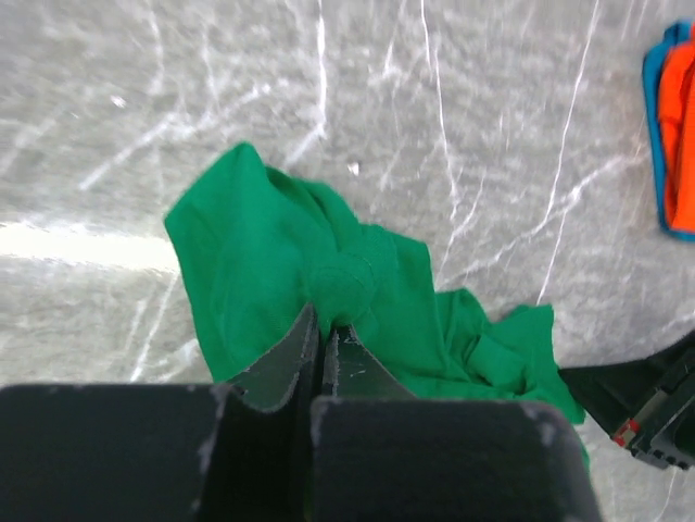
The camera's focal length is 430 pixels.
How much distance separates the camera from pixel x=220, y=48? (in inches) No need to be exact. 13 in
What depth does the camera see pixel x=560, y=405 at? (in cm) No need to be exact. 36 cm
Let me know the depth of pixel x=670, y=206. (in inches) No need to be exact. 17 in
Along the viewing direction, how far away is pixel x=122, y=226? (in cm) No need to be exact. 29 cm
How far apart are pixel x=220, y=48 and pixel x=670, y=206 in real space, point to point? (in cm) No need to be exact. 46 cm
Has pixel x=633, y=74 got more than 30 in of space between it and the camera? no
